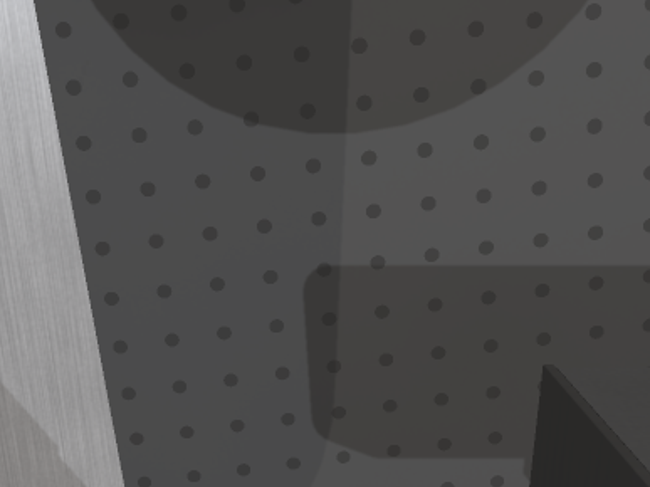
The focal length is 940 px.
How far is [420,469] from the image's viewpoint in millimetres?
175

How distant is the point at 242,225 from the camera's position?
155mm

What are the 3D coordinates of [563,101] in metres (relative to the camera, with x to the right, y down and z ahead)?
(0.037, -0.022, 0.157)

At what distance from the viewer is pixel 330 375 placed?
16.6 centimetres

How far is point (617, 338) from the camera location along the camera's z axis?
0.563 feet

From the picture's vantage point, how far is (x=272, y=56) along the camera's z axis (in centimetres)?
14.7

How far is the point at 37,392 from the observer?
15.9 centimetres

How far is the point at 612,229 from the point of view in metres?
0.165

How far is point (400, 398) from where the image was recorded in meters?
0.169

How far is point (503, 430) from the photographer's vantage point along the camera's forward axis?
17.4 centimetres
